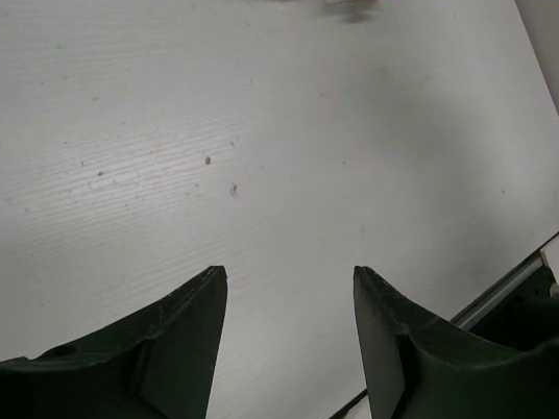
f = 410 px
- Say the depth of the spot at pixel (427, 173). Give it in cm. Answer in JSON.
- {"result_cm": 41.0}
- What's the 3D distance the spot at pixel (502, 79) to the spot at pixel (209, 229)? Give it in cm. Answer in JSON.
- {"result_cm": 46.5}
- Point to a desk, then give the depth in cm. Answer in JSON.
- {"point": [280, 131], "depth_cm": 32.9}
